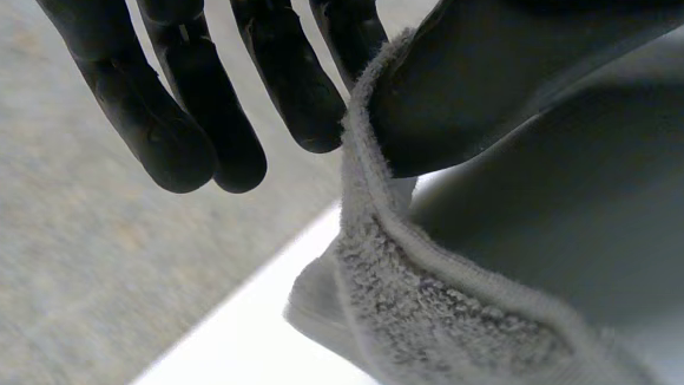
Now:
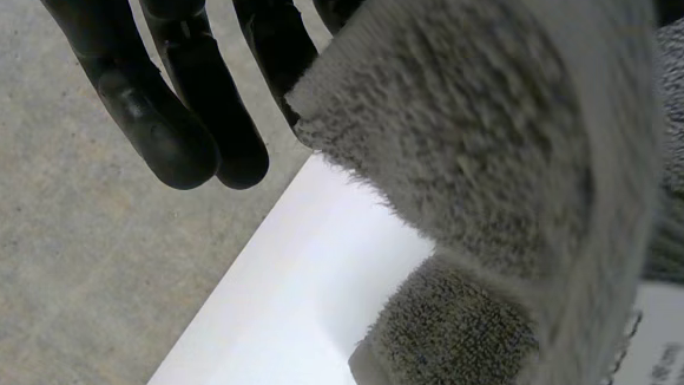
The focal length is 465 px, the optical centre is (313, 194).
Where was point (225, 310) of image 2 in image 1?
[200, 350]
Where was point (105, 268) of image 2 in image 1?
[105, 291]
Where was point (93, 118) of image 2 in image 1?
[132, 165]
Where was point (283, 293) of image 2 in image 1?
[255, 347]
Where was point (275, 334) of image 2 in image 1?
[242, 379]
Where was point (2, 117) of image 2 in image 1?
[60, 148]
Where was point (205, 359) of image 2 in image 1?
out of view
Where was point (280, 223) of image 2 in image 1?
[262, 287]
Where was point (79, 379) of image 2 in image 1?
[53, 384]
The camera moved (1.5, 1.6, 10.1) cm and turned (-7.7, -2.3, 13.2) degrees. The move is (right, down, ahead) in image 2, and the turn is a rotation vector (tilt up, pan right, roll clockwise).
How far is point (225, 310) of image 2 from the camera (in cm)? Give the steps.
Same point in image 1: (200, 350)
Lens distortion: small
Corrected for the turn = (200, 350) rotated by (7.7, 2.3, -13.2) degrees = (253, 301)
Parallax in x = 253 - 225 = 28 px
Pixels from centre = 253 - 313 = -60 px
Depth = (focal length * move right - pixels from centre * move ahead) / parallax = (465 * 1.5 - (-60) * 10.1) / 28 = (697.5 - (-606)) / 28 = 1303.5 / 28 = 46.6 cm
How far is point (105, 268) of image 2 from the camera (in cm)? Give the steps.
Same point in image 1: (105, 291)
Lens distortion: small
Corrected for the turn = (105, 291) rotated by (7.7, 2.3, -13.2) degrees = (151, 267)
Parallax in x = 151 - 105 = 46 px
Pixels from centre = 151 - 313 = -162 px
Depth = (focal length * move right - pixels from centre * move ahead) / parallax = (465 * 1.5 - (-162) * 10.1) / 46 = (697.5 - (-1636.2)) / 46 = 2333.7 / 46 = 50.7 cm
